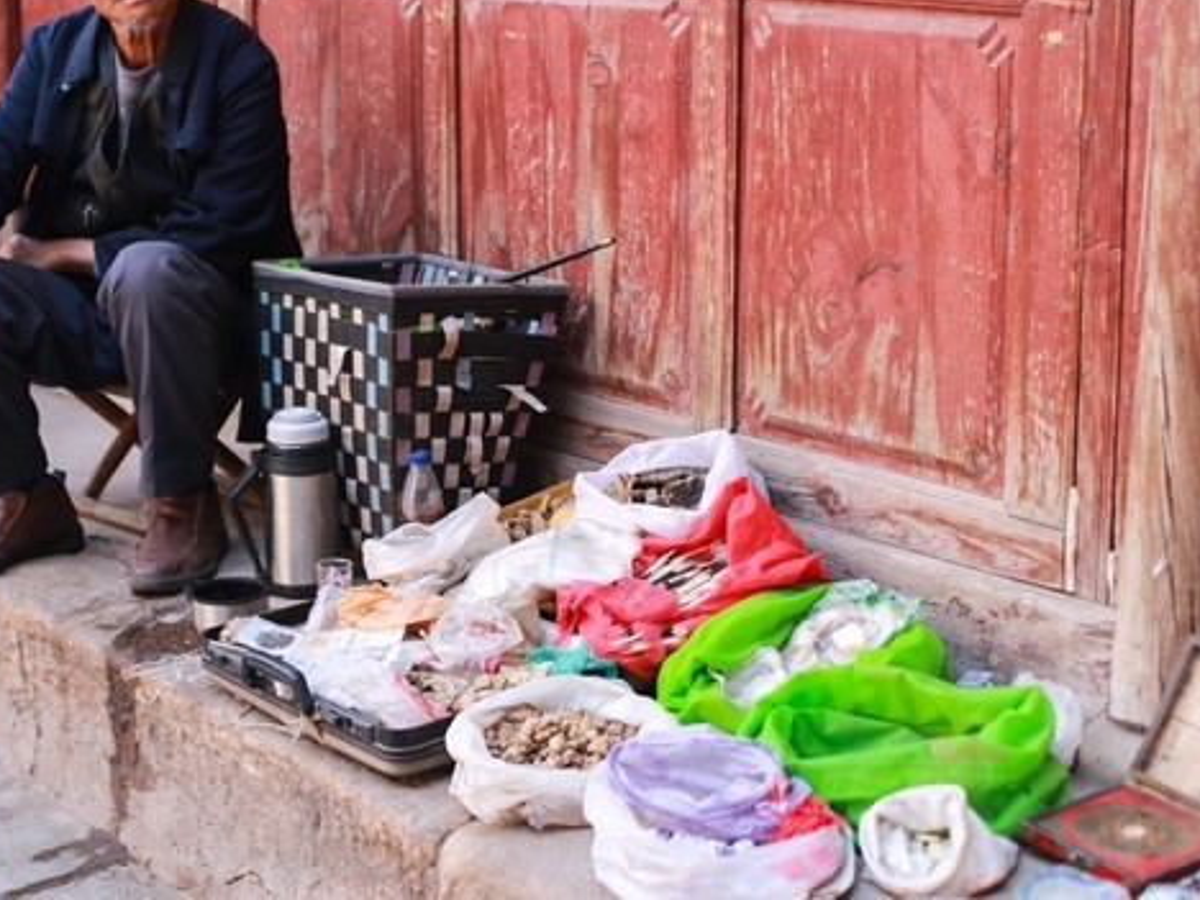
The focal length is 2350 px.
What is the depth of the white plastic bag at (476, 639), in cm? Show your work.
Edges: (426, 638), (526, 638)
Physical size ≈ 19.0 cm
Apparent size = 526 - 426 = 100 px
Distance = focal length · physical size / apparent size = 2350 · 19.0 / 100 = 446.5 cm
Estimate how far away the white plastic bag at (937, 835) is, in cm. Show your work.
Edges: (857, 845), (1017, 845)
Physical size ≈ 24.7 cm
Apparent size = 1017 - 857 = 160 px
Distance = focal length · physical size / apparent size = 2350 · 24.7 / 160 = 362.8 cm
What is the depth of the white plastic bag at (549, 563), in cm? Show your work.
Edges: (461, 588), (639, 538)
Physical size ≈ 37.3 cm
Apparent size = √((639 - 461)² + (588 - 538)²) = 185 px
Distance = focal length · physical size / apparent size = 2350 · 37.3 / 185 = 473.8 cm
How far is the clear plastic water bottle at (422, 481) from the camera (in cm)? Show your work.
Edges: (418, 446), (424, 525)
Physical size ≈ 16.9 cm
Apparent size = √((424 - 418)² + (525 - 446)²) = 79 px
Distance = focal length · physical size / apparent size = 2350 · 16.9 / 79 = 502.7 cm
